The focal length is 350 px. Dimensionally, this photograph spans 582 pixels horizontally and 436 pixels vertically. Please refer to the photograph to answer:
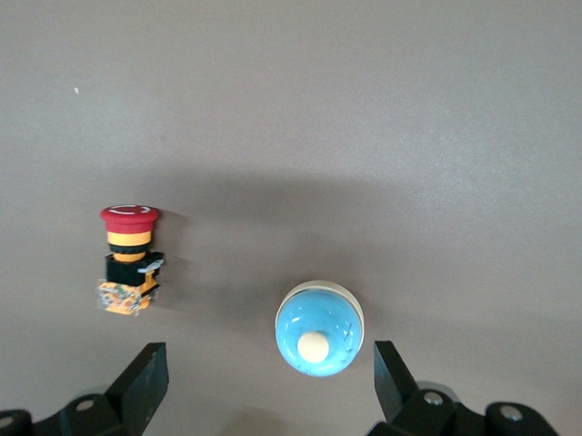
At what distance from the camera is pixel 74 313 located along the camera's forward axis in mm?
298

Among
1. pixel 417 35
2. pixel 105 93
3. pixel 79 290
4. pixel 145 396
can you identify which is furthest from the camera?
pixel 79 290

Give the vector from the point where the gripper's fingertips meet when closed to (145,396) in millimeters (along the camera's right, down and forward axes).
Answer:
(-43, 4, -38)

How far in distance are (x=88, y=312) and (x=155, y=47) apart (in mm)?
221

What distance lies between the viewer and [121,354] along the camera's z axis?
296 mm

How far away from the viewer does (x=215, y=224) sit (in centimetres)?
26.6

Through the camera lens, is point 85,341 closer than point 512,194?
No

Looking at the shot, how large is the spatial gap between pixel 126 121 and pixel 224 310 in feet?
0.538

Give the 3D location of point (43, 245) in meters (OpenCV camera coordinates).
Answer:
(-0.211, 0.022, 0.295)

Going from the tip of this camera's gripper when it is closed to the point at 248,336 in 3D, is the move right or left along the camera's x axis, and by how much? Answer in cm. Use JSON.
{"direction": "left", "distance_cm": 2.4}

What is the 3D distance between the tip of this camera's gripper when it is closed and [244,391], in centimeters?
14.4

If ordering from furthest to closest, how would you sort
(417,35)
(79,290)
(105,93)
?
(79,290), (105,93), (417,35)

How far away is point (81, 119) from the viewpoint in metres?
0.274

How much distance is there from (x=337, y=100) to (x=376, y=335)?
17.0 cm

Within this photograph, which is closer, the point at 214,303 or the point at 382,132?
the point at 382,132

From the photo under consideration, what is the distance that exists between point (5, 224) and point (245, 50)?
25.2 cm

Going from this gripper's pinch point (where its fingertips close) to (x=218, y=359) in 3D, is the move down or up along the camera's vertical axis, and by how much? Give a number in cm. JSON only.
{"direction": "down", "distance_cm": 5.2}

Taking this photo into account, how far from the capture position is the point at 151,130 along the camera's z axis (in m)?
0.265

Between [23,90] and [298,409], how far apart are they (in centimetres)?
33.6

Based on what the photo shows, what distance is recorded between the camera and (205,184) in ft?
0.865

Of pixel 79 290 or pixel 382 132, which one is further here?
pixel 79 290

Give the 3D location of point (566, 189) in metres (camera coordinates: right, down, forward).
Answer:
(0.174, -0.019, 0.222)

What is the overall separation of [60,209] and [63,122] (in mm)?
71

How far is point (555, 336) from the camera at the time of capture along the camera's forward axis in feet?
0.769

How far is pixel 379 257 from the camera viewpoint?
248mm

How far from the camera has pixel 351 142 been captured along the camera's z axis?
0.791 ft

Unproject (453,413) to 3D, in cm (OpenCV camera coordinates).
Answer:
(4.5, 5.4, 9.8)
